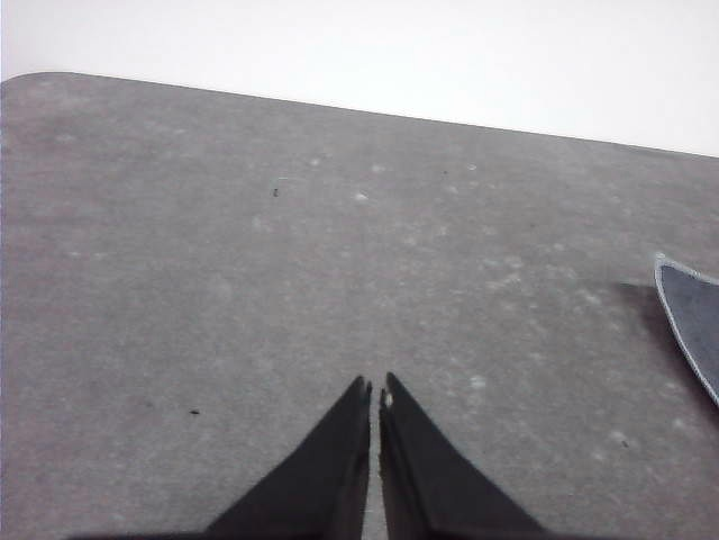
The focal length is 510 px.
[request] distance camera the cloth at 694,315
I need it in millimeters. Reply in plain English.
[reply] From where the picture was taken, the cloth at 694,315 is about 381 mm away.
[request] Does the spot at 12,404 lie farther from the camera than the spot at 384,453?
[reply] Yes.
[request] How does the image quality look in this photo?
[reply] The image is somewhat grainy, with muted colours.
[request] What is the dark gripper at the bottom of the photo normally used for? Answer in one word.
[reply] Grasping
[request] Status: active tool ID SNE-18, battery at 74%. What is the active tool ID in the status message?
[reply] SNE-18
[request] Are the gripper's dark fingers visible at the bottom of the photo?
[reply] Yes, they are.
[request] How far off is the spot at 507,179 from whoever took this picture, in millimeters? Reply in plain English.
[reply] The spot at 507,179 sits 568 mm from the camera.
